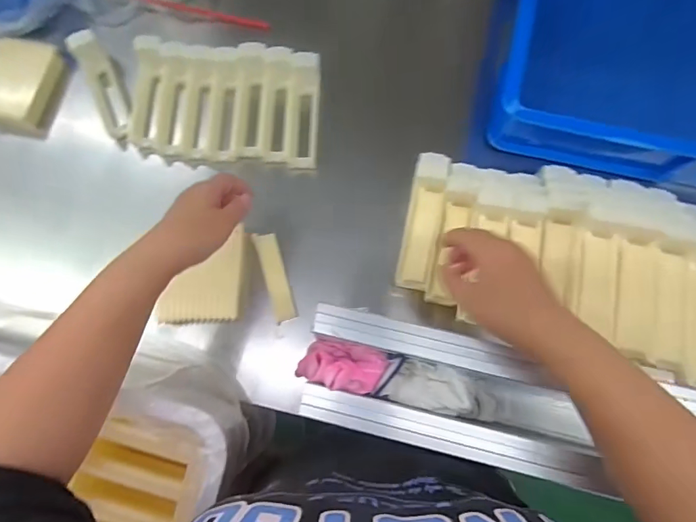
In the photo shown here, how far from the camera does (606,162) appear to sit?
57.5cm

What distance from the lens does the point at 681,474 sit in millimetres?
289

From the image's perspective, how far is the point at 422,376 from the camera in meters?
0.408

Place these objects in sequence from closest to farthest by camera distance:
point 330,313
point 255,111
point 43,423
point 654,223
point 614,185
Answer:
point 43,423 < point 330,313 < point 654,223 < point 614,185 < point 255,111

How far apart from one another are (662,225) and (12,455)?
0.600 m

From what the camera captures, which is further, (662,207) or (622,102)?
(622,102)

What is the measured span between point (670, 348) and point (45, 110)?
2.653 ft

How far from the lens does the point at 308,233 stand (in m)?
0.753

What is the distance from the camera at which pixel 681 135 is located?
2.574 ft

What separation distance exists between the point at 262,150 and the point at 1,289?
36.6cm

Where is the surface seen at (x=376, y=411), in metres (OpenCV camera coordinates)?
(0.025, 0.140, 0.408)

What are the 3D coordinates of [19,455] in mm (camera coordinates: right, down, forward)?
(-215, 127, 274)

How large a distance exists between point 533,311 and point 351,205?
0.487 meters

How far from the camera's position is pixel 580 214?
48.5cm

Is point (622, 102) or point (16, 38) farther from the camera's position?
point (622, 102)

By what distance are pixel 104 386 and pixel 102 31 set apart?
0.568m

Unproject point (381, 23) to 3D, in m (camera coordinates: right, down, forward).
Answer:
(0.152, -1.118, 2.066)

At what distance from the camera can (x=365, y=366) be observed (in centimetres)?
39.7

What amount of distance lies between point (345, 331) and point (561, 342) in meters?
0.175

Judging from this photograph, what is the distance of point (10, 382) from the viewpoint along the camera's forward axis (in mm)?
277

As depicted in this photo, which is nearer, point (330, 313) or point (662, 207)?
point (330, 313)

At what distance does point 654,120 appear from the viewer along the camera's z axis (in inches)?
31.57

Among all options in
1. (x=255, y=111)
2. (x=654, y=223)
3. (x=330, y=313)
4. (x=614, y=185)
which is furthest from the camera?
(x=255, y=111)
